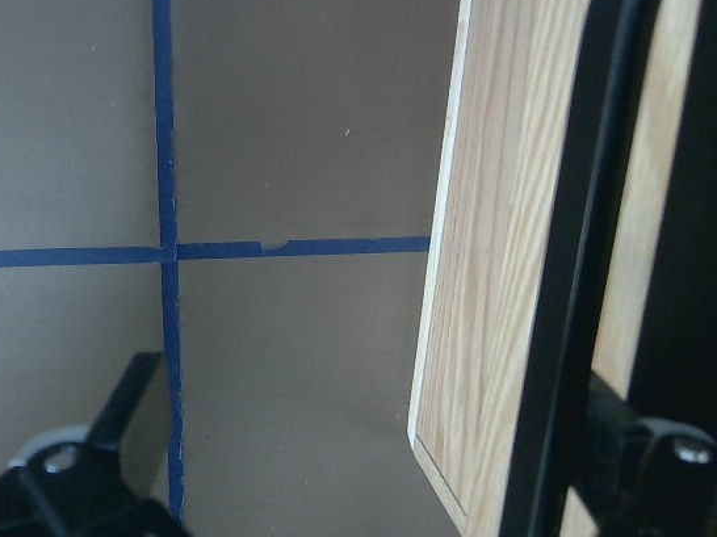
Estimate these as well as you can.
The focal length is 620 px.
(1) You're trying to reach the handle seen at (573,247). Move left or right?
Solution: right
